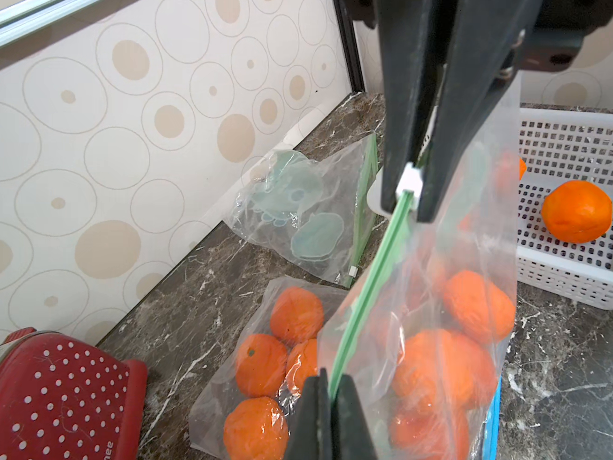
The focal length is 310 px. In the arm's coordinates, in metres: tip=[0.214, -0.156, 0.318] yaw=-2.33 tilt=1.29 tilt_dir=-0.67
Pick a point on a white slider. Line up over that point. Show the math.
White slider: pixel (408, 181)
Going straight down, the gripper lands: below the image
Offset right in the image ≈ 0.037 m
Offset up in the image ≈ 0.053 m
Image right, in the arm's axes = (cos(yaw), sin(yaw)) = (cos(-2.33), sin(-2.33)) = (-0.688, -0.725)
Image up, in the arm's axes = (-sin(yaw), cos(yaw)) = (0.725, -0.688)
Move = offset right × image right + offset up × image up = 0.037 × (-0.688, -0.725) + 0.053 × (0.725, -0.688) = (0.013, -0.063) m
New position = tip + move = (0.214, -0.156) + (0.013, -0.063) = (0.227, -0.219) m
Distance to move = √(0.013² + (-0.063)²) = 0.064 m
Already lined up (within 0.02 m)? 0.064 ≥ 0.02, so no
